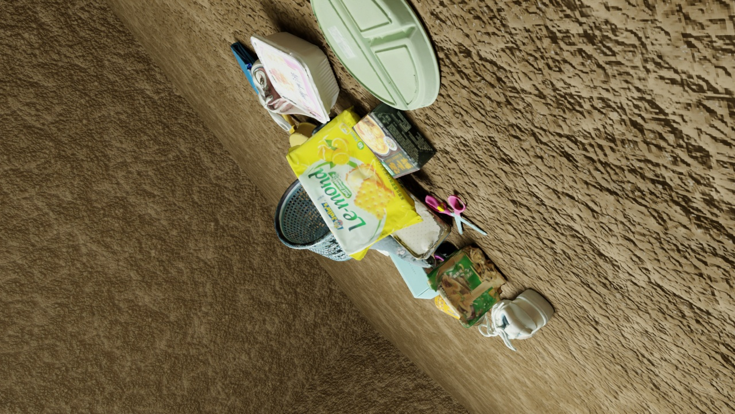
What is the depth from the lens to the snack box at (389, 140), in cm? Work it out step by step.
Edges: (370, 111), (419, 169)
True size across the view ≈ 12.1 cm
Size in the image = √((419 − 370)² + (169 − 111)²) = 76 px
Focal length ≈ 530 px
Depth = focal length × true size / size in the image = 530 × 12.1 / 76 = 84.4 cm
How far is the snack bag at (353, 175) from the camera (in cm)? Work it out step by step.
Edges: (321, 128), (389, 235)
True size across the view ≈ 22.6 cm
Size in the image = √((389 − 321)² + (235 − 128)²) = 127 px
Depth = focal length × true size / size in the image = 530 × 22.6 / 127 = 94.3 cm
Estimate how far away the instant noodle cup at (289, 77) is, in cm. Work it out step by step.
Edges: (277, 32), (325, 122)
True size across the view ≈ 17.7 cm
Size in the image = √((325 − 277)² + (122 − 32)²) = 102 px
Depth = focal length × true size / size in the image = 530 × 17.7 / 102 = 92.0 cm
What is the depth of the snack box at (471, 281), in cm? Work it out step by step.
Edges: (438, 308), (493, 263)
True size across the view ≈ 13.3 cm
Size in the image = √((493 − 438)² + (308 − 263)²) = 71 px
Depth = focal length × true size / size in the image = 530 × 13.3 / 71 = 99.3 cm
